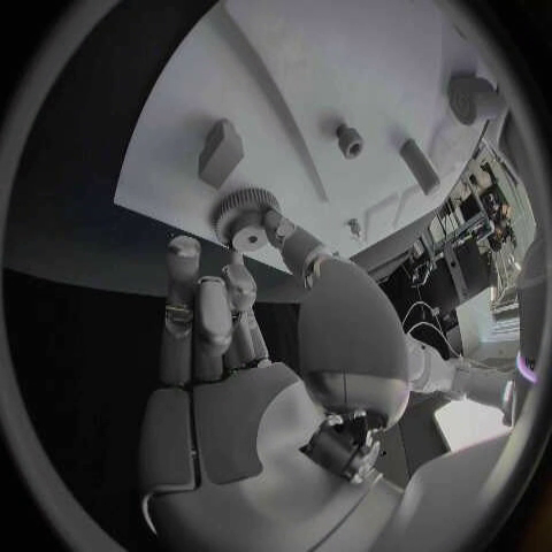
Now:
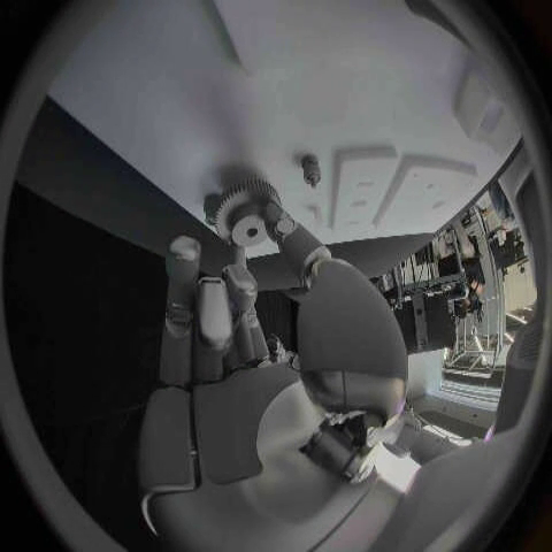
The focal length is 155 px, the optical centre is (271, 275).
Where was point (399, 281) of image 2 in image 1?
[428, 242]
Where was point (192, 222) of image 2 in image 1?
[273, 272]
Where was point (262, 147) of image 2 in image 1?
[327, 225]
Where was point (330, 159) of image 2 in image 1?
[361, 215]
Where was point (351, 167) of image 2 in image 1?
[373, 215]
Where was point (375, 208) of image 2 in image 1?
[390, 221]
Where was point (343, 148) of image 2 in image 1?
[367, 208]
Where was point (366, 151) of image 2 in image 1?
[380, 203]
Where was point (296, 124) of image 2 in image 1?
[344, 211]
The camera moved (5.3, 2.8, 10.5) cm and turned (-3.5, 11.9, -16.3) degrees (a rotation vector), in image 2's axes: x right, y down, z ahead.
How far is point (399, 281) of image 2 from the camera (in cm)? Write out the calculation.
Match in image 1: (428, 242)
Lens distortion: too large to triangulate
Estimated depth ≈ 80.2 cm
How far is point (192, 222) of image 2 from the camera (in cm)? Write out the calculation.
Match in image 1: (273, 272)
Lens distortion: too large to triangulate
Estimated depth ≈ 19.1 cm
